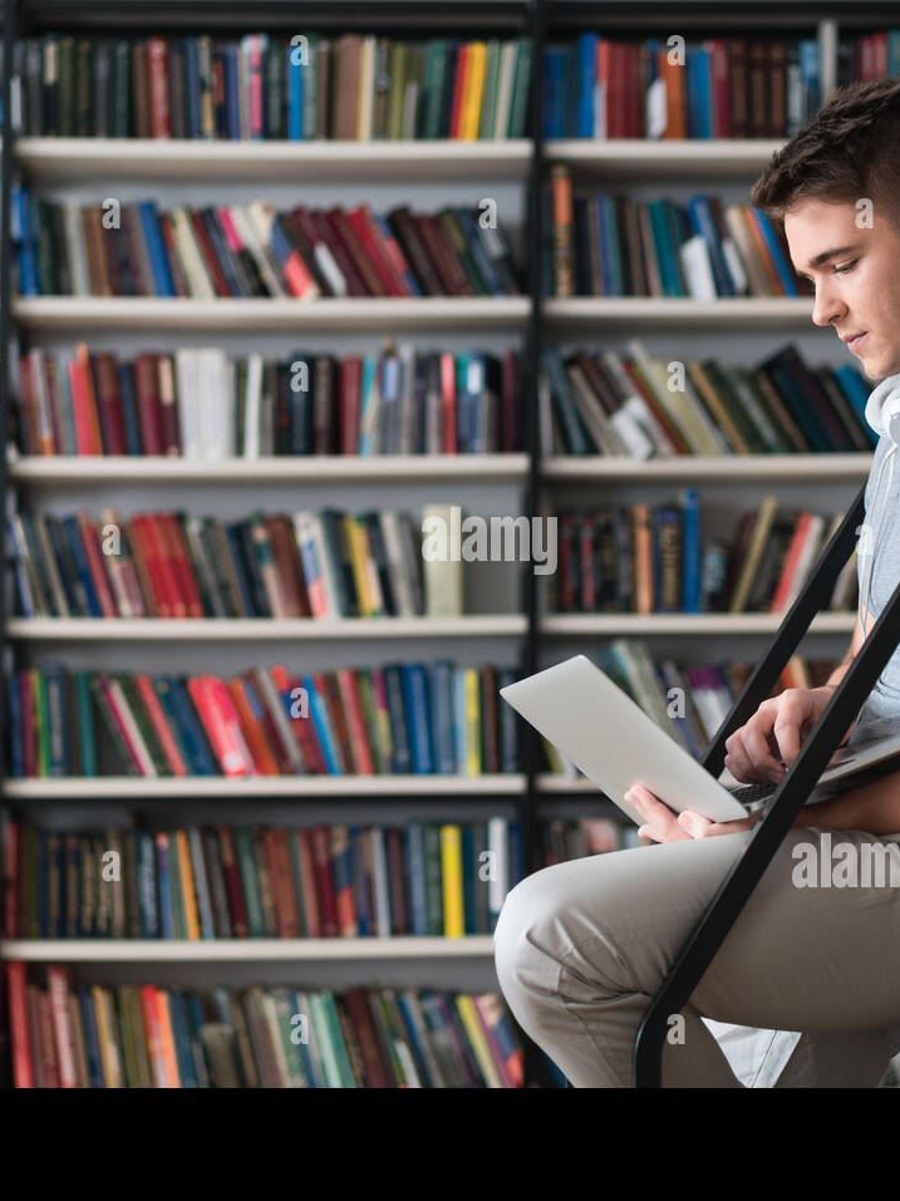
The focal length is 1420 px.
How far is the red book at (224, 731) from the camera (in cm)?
306.4
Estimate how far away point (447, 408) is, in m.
3.115
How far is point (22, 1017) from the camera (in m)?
2.984
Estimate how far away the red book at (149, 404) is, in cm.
311.1
